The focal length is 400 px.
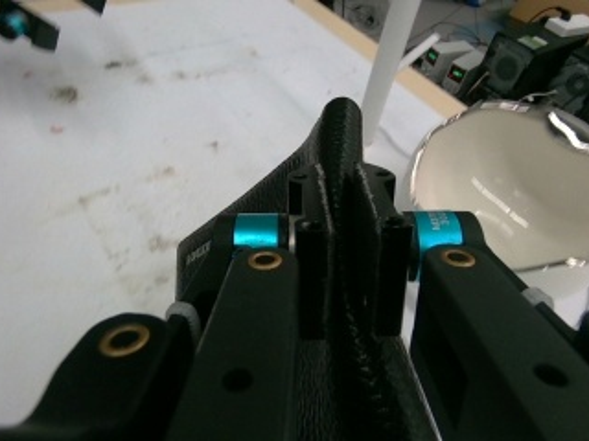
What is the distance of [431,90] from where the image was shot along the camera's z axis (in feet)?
1.544

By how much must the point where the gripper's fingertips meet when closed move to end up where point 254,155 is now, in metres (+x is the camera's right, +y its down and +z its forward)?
(-0.047, -0.065, 0.247)

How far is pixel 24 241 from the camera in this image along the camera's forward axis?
0.902 ft

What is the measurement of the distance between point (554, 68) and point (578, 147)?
4.975 ft

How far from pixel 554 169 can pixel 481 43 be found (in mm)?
2217

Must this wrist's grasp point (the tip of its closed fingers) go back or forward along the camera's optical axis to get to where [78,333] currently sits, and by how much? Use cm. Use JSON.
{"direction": "forward", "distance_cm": 12.6}

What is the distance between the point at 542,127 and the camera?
0.812 ft

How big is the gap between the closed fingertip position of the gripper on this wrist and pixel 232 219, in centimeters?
3.2

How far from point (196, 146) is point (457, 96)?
1499 millimetres

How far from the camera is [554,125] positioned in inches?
9.57

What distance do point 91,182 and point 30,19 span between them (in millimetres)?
125

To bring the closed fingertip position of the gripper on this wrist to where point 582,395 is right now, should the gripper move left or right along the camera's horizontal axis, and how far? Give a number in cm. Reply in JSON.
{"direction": "right", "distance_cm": 2.2}

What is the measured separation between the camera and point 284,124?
39.4 centimetres

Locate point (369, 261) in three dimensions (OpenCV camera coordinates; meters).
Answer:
(0.018, 0.010, 0.095)

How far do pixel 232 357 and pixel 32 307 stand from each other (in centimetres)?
24.6

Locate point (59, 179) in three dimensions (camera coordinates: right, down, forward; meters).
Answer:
(-0.183, -0.032, 0.315)

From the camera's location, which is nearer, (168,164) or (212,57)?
(168,164)

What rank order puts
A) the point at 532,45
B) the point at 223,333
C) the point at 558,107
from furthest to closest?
1. the point at 558,107
2. the point at 532,45
3. the point at 223,333

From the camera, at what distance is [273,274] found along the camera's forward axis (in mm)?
72

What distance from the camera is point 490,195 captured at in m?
0.265

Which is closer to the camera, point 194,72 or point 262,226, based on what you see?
point 262,226

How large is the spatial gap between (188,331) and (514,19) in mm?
2838

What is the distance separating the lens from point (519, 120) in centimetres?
25.6

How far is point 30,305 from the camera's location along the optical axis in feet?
0.809

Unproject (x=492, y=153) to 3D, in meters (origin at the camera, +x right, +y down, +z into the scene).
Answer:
(0.135, -0.046, 0.268)

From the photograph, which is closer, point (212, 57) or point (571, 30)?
point (212, 57)

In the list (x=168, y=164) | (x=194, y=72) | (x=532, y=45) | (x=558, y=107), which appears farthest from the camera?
(x=558, y=107)
